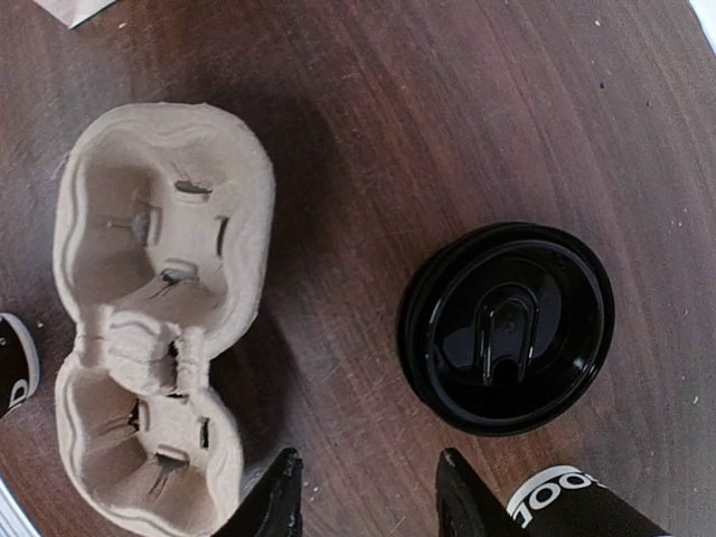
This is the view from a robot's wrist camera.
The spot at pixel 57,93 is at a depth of 17.1 cm.
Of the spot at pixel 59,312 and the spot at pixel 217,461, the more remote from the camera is the spot at pixel 59,312.
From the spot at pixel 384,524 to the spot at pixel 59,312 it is 23.6 cm.
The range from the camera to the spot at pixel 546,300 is 15.1 cm.
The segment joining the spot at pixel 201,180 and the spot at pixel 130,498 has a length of 17.4 cm.
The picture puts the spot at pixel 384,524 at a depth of 19.3 cm.
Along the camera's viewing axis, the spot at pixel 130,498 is 15.1 cm out.
